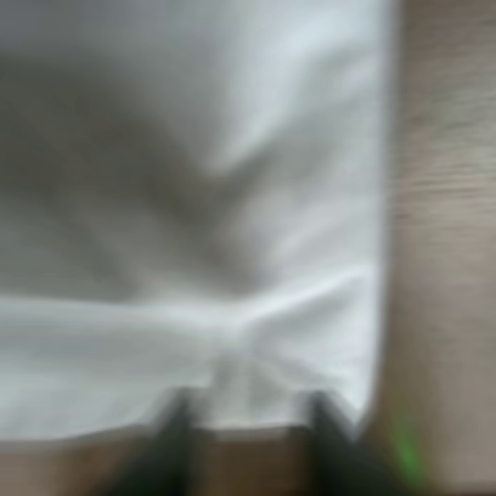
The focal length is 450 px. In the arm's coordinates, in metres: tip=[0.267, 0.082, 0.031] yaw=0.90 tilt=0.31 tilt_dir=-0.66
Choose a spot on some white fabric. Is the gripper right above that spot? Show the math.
White fabric: at (98, 170)
Going straight down, the gripper lands at: (249, 273)
Error right in the image: about -0.035 m
Error up in the image: about 0.033 m
Image right, in the arm's axes = (cos(yaw), sin(yaw)) = (cos(0.90), sin(0.90)) = (0.622, 0.783)
Image up, in the arm's axes = (-sin(yaw), cos(yaw)) = (-0.783, 0.622)
Move = error right * image right + error up * image up = -0.035 * (0.622, 0.783) + 0.033 * (-0.783, 0.622) = (-0.048, -0.007) m
Goal = tip + move = (0.267, 0.082) + (-0.048, -0.007) = (0.219, 0.075) m
Length of the move = sqrt((-0.048)^2 + (-0.007)^2) = 0.049 m
Lined up (within 0.02 m)? 0.049 >= 0.02, so no
